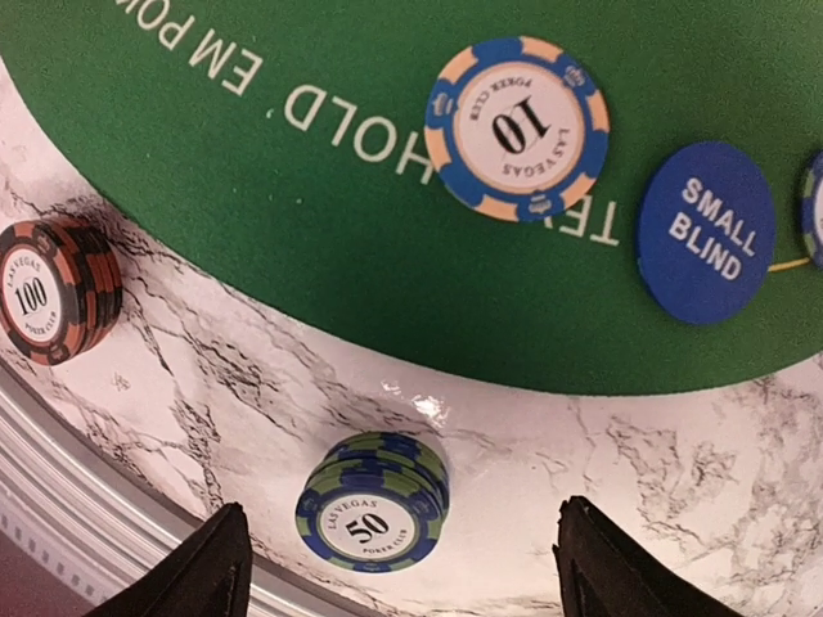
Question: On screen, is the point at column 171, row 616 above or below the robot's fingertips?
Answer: below

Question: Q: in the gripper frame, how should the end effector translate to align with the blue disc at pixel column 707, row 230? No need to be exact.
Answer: 8 centimeters to the right and 6 centimeters up

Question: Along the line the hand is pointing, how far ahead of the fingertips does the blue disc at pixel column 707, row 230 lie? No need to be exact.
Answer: 3 centimeters

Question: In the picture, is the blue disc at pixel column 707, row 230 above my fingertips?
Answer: yes

